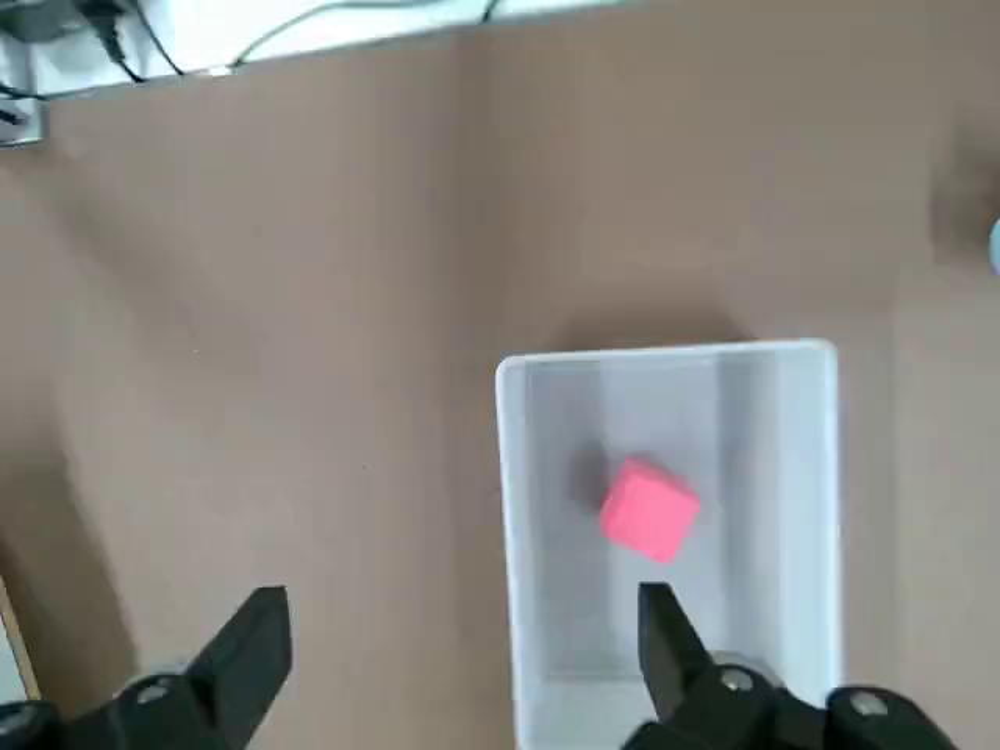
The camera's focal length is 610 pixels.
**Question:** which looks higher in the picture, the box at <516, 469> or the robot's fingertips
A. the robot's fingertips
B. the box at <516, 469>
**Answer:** B. the box at <516, 469>

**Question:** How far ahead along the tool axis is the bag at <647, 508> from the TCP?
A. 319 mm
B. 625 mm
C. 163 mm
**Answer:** A. 319 mm

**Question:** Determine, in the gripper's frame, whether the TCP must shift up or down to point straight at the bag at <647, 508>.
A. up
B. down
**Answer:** B. down

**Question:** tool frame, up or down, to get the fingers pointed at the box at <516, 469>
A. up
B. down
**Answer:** B. down

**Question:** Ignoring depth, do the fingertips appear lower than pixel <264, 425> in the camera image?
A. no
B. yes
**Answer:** B. yes

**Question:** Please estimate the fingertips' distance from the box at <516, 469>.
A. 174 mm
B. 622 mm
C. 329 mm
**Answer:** C. 329 mm

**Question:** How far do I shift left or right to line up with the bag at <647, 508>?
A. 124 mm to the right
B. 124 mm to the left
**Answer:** A. 124 mm to the right

